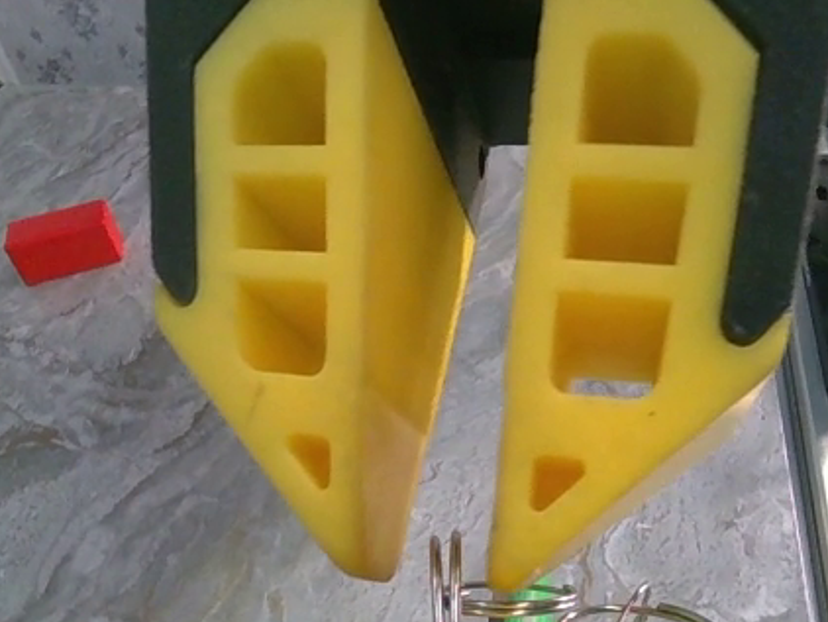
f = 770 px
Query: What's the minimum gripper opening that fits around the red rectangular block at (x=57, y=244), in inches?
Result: About 1.5 in.
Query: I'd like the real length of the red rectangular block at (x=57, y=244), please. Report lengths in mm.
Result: About 65 mm.
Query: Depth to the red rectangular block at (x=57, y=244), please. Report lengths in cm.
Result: About 45.8 cm.
